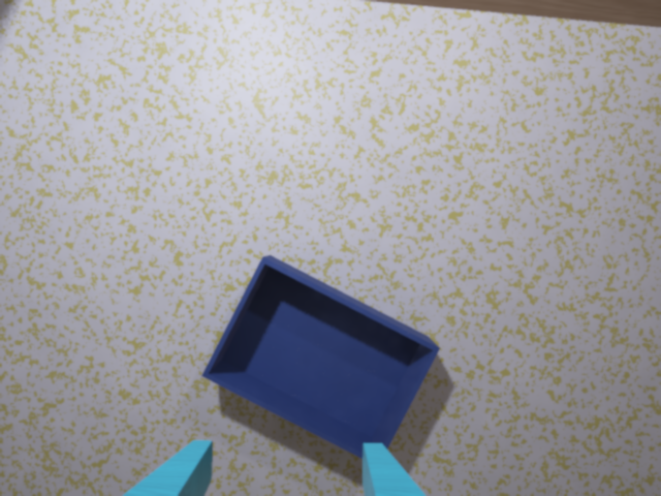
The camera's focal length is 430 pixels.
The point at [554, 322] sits 463 mm from the camera.
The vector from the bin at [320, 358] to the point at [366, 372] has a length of 51 mm.
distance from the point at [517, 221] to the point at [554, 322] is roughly 115 mm
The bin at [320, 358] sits 462 mm from the camera.
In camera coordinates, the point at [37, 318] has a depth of 467 mm.
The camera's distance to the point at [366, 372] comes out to 462 mm.
